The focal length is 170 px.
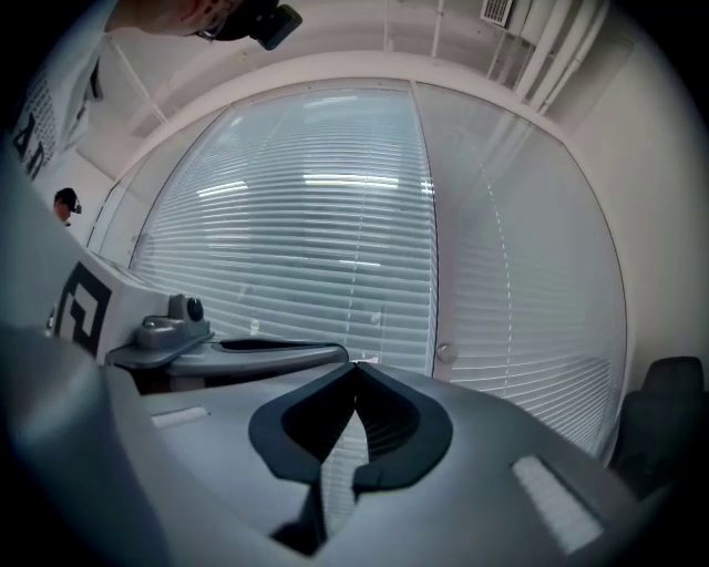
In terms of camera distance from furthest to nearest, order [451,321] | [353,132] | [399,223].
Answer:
[353,132] > [399,223] > [451,321]

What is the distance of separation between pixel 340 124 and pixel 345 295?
0.54 meters

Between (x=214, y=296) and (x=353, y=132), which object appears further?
(x=353, y=132)

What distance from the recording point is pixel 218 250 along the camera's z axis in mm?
334

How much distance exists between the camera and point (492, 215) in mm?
322

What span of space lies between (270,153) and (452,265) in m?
0.58

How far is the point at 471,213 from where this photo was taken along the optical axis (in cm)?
32.4

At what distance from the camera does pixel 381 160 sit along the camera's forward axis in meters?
0.37

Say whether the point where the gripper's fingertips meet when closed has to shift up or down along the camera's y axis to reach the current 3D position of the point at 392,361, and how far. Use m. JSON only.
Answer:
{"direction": "down", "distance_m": 0.089}

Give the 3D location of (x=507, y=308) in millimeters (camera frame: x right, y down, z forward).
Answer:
(313, 60, 272)

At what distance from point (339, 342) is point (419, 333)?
0.14 meters

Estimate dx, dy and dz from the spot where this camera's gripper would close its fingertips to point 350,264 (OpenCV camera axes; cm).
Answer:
(-0.3, -8.1, 20.7)

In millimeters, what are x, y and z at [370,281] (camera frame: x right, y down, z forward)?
(27, 5, 304)

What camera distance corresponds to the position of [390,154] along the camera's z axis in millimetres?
376

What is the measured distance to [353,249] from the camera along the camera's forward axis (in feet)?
1.05

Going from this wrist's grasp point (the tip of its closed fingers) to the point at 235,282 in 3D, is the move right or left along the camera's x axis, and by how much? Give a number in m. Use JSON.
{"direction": "left", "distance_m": 0.250}

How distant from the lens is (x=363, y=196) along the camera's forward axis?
348 millimetres

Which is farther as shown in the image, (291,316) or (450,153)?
(450,153)

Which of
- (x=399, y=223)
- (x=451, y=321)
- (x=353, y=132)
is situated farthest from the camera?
(x=353, y=132)

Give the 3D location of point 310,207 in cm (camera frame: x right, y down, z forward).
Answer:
(-9.9, -15.8, 34.7)

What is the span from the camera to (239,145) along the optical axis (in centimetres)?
43.0

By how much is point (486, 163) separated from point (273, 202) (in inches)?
23.98

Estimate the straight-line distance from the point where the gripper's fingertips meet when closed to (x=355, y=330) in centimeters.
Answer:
18.1

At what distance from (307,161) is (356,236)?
0.885 feet

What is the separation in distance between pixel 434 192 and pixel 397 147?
17.8 centimetres

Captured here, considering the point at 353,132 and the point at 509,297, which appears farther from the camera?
the point at 353,132

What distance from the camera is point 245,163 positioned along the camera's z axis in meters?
0.40
